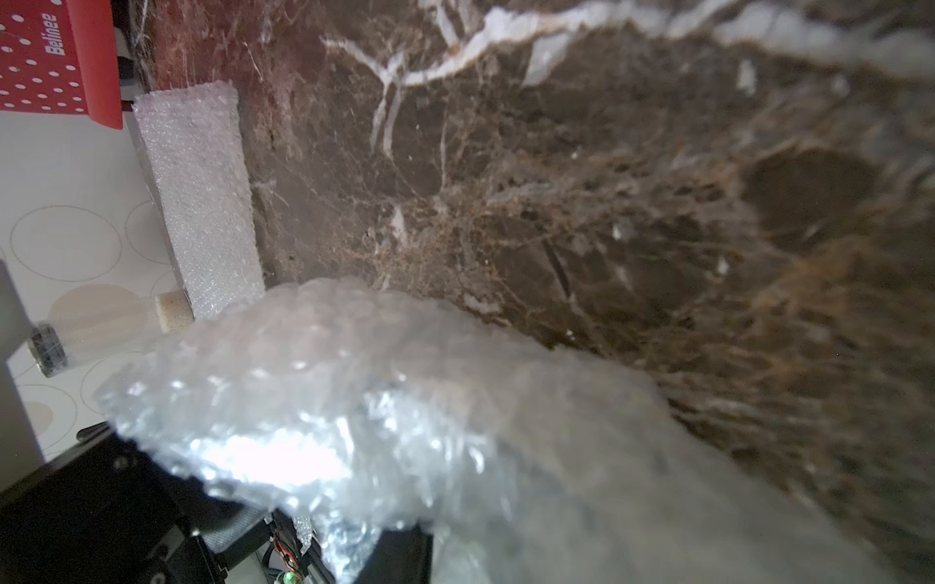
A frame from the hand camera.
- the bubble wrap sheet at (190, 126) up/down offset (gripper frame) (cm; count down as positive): -8.1
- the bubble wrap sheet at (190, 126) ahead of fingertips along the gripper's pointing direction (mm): 209
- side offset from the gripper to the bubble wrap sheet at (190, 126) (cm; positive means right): -21.2
